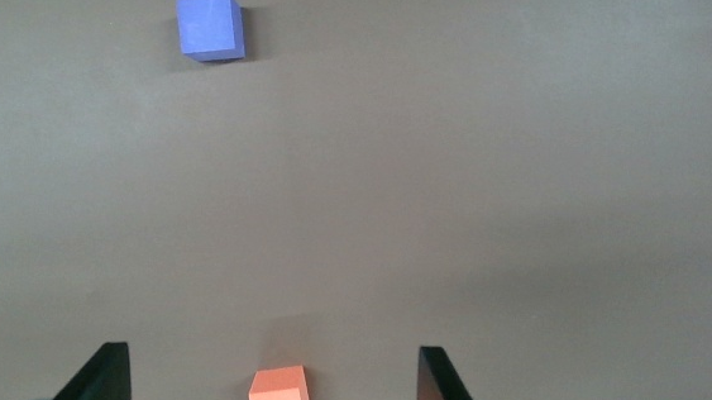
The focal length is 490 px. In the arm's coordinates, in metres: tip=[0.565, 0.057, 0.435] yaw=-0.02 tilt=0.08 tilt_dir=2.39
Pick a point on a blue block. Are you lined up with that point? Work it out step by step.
Blue block: pixel (210, 19)
Spot straight below the gripper: (320, 203)
Offset right in the picture ≈ -0.111 m
Offset up in the picture ≈ 0.206 m
Picture right, in the arm's axes = (cos(yaw), sin(yaw)) = (cos(-0.02), sin(-0.02)) = (1.000, -0.020)
Picture up, in the arm's axes = (-sin(yaw), cos(yaw)) = (0.020, 1.000)
Move = offset right × picture right + offset up × picture up = -0.111 × (1.000, -0.020) + 0.206 × (0.020, 1.000) = (-0.107, 0.208) m
Goal = tip + move = (0.565, 0.057) + (-0.107, 0.208) = (0.458, 0.265) m
Distance to move = √((-0.107)² + 0.208²) = 0.234 m
Lined up (within 0.02 m)? 0.234 ≥ 0.02, so no
